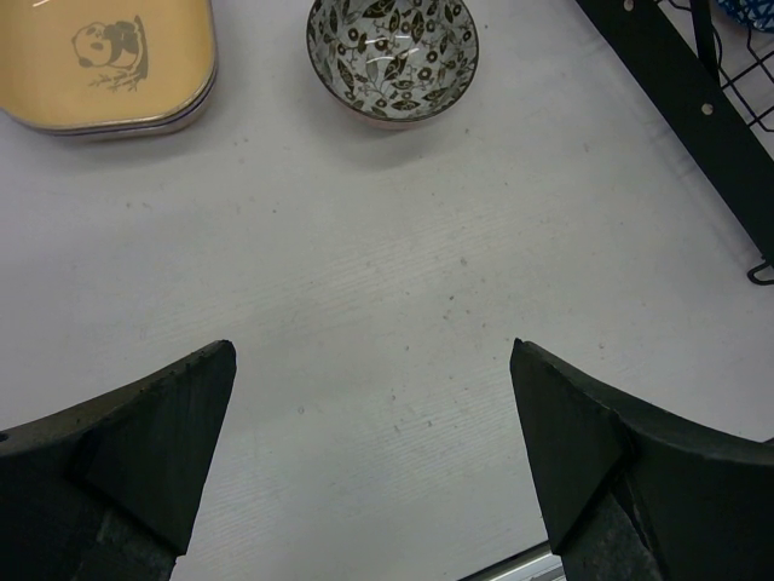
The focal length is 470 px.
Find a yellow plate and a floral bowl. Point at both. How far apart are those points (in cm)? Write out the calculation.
Yellow plate: pixel (103, 61), depth ≈ 33.2 cm
Floral bowl: pixel (393, 51), depth ≈ 36.3 cm
Offset in the image plane ≈ 20.8 cm
Depth offset = 36.3 - 33.2 = 3.1 cm
Distance = √(offset in the image plane² + depth offset²) = √(20.8² + 3.1²) = 21.0 cm
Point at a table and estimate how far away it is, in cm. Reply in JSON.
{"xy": [387, 279], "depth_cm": 34.8}
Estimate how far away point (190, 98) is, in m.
0.304
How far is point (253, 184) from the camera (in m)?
0.346
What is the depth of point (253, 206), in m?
0.343
